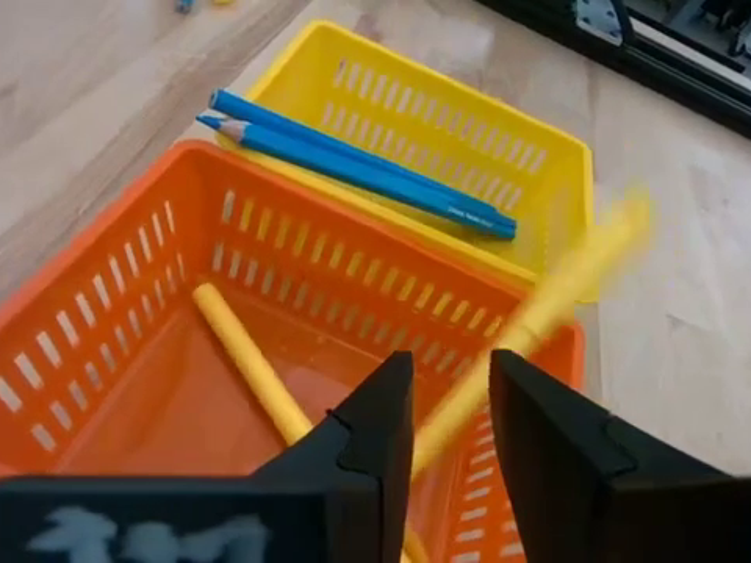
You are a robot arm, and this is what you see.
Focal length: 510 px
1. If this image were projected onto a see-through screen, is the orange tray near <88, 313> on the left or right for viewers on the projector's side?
left
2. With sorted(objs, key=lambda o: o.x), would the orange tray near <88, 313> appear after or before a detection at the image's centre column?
before
